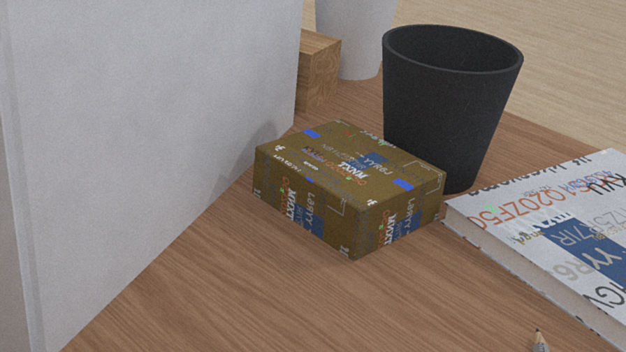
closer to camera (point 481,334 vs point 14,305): point 14,305
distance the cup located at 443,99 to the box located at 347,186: 7.6 cm
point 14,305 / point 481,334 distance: 20.2 cm
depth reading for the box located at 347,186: 39.0 cm
